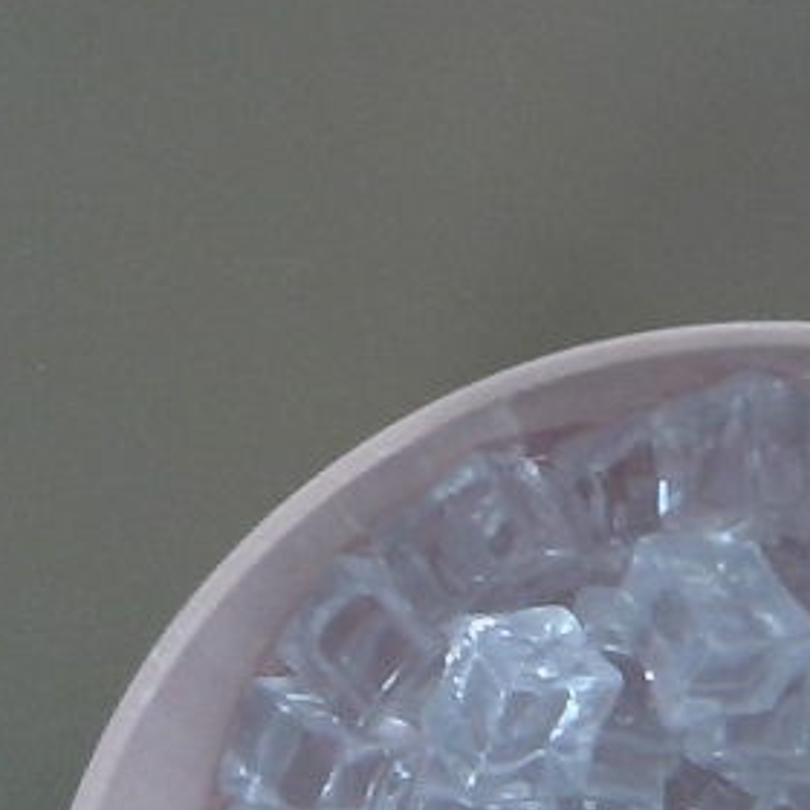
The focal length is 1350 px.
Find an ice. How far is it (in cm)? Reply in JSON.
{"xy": [519, 704], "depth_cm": 21.9}
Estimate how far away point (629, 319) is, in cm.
27.3
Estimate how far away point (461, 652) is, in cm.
22.0
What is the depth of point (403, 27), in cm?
28.0
